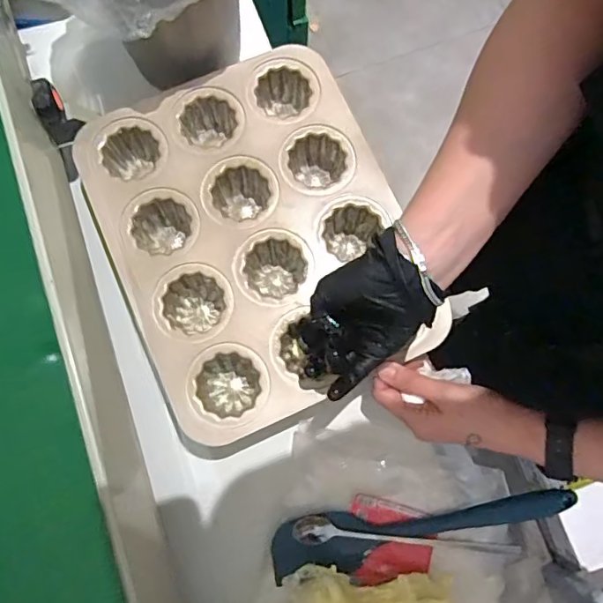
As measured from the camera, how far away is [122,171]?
515mm

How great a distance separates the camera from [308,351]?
46.0cm

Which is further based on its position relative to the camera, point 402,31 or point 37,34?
point 402,31

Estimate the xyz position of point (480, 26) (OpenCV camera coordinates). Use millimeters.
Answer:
(483, -742, 1380)

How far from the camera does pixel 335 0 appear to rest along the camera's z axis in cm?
139.1

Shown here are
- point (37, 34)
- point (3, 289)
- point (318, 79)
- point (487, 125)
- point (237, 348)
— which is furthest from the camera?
point (3, 289)

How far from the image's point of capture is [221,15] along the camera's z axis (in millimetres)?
455

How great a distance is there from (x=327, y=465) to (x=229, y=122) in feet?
1.125

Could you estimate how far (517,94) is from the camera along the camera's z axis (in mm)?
336

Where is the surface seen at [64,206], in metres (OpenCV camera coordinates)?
(-0.226, -0.091, 0.490)

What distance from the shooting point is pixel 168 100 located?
48.5 cm

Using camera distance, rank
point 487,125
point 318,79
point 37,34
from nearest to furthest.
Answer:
point 487,125, point 318,79, point 37,34

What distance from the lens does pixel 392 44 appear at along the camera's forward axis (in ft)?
4.555

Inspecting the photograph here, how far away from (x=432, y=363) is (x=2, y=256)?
0.541 meters

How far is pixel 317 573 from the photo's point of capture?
415 mm

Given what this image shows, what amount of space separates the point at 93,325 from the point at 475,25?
135.3cm

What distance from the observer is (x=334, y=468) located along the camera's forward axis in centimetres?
45.5

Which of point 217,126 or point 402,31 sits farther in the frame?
point 402,31

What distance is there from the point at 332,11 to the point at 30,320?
1157mm

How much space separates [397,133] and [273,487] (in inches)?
44.00

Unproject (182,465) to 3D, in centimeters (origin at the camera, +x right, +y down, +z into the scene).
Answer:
(-11.0, 15.1, 47.2)

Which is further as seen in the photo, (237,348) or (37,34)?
(37,34)

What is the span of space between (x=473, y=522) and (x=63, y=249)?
0.452m
